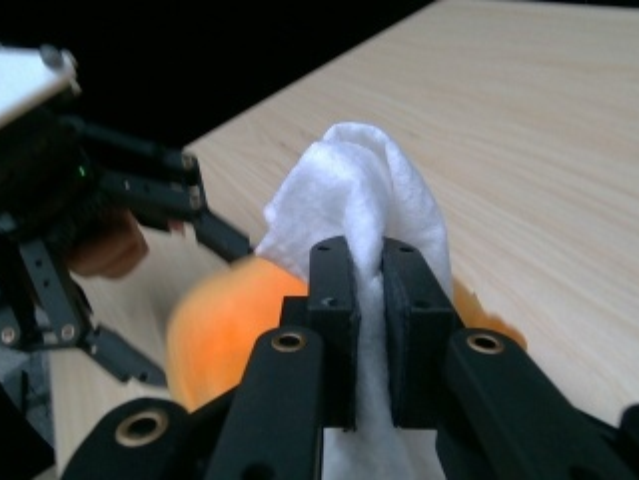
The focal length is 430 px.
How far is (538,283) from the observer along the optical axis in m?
0.239

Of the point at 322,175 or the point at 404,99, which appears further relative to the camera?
the point at 404,99

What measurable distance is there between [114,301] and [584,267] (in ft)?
1.071

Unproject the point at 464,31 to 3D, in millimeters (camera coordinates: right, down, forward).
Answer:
(166, -240, 497)

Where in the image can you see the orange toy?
[224,321]

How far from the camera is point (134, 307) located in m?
0.331

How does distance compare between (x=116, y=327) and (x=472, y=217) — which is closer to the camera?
(x=472, y=217)

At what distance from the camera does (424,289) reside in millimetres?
80

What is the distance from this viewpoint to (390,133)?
1.293ft

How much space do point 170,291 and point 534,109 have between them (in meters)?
0.324

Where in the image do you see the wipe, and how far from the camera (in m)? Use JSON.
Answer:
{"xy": [364, 199], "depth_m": 0.104}

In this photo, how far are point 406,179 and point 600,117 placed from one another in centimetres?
27.6

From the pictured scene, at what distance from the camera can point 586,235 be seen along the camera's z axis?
0.825 ft

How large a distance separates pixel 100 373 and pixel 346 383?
0.274 meters

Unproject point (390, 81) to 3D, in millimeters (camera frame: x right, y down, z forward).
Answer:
(76, -171, 467)

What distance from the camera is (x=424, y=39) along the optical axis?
1.694 feet

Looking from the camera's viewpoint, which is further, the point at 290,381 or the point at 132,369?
the point at 132,369

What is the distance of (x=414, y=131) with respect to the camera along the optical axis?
1.259 feet

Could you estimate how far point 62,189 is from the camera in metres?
0.191
